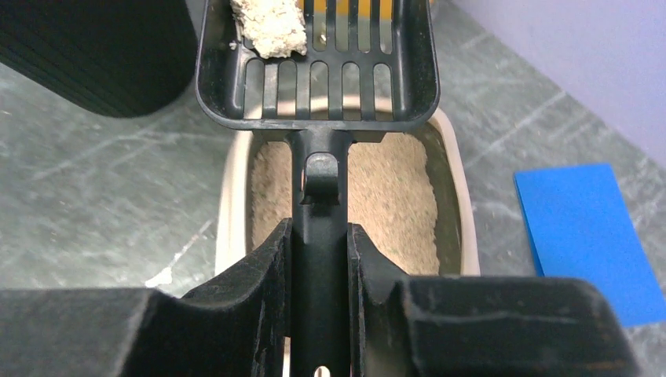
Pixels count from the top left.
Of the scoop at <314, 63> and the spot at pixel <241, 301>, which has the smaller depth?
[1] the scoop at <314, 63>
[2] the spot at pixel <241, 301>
2
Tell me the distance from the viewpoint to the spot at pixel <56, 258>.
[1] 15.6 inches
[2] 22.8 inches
1
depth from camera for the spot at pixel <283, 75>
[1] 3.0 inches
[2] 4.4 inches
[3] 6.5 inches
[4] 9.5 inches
3
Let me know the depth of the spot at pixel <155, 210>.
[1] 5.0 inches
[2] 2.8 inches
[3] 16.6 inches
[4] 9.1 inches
3
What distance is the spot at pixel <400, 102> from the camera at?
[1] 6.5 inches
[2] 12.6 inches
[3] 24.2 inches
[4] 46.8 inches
1
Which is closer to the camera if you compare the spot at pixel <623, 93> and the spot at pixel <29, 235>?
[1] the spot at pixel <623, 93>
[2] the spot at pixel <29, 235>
2
